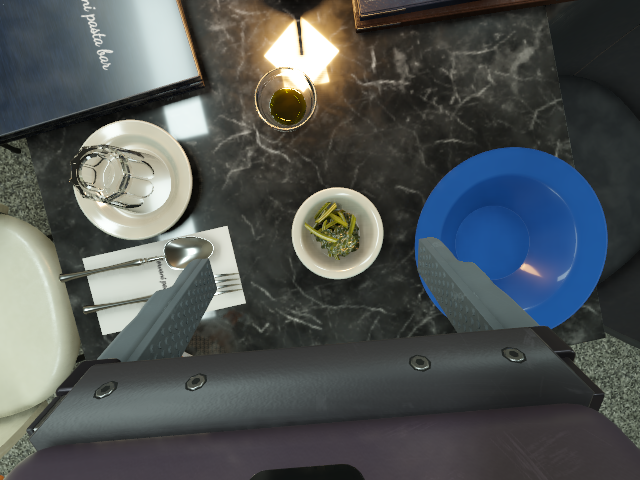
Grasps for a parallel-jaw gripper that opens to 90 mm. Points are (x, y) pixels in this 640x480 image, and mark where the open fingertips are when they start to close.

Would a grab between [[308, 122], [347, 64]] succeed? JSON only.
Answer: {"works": false, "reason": "finger_hits_object"}

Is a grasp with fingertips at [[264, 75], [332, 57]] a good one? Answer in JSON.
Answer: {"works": false, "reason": "slips"}

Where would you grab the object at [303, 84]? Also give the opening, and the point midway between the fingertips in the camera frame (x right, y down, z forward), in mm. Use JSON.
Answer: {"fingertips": [[255, 118], [321, 100]], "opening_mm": 90, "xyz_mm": [-41, -170, 392]}

